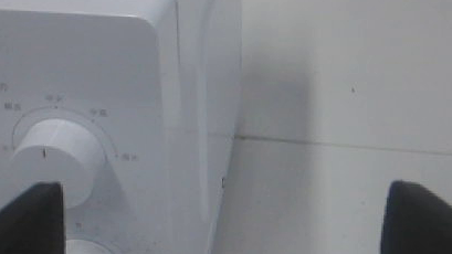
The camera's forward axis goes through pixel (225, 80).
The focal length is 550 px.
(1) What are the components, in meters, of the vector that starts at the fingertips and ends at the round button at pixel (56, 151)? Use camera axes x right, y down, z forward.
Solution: (-0.070, 0.000, 0.110)
